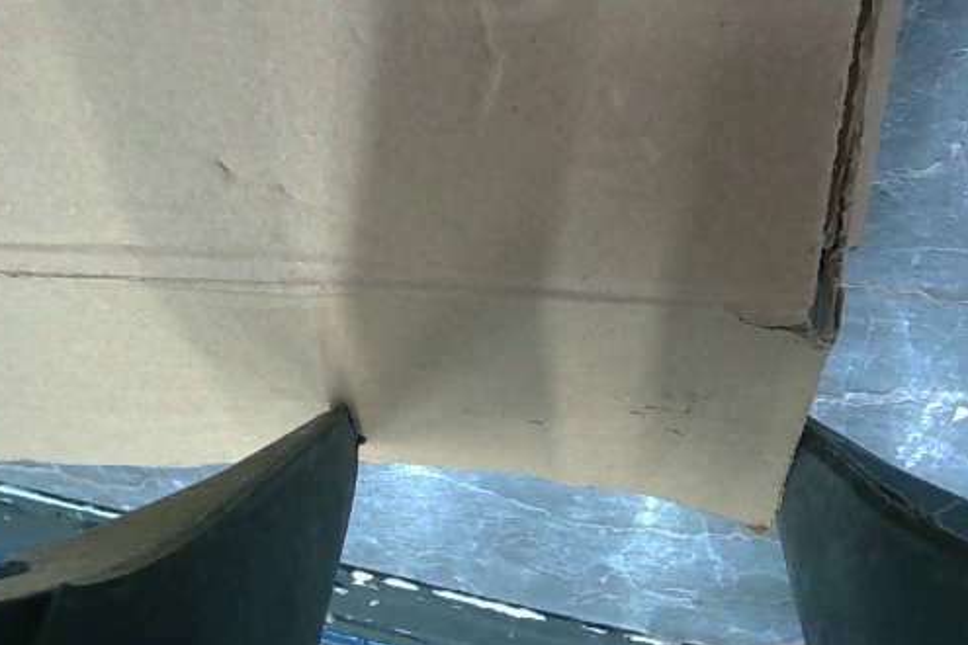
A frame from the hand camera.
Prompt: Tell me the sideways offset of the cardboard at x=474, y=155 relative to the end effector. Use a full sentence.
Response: In the left-right direction, the cardboard at x=474, y=155 is displaced from the claw by 1.1 centimeters left.

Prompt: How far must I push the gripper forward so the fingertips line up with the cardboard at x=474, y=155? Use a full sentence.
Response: The forward offset of the cardboard at x=474, y=155 from the gripper's fingertips along the tool axis is 0.9 centimeters.

